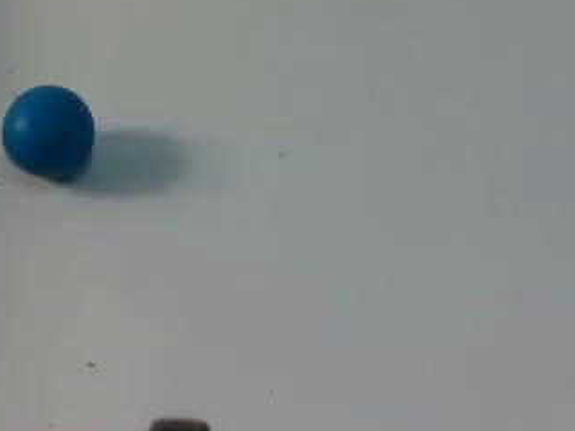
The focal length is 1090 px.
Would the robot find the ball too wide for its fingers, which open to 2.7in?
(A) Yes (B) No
B
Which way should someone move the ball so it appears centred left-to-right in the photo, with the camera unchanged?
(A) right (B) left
A
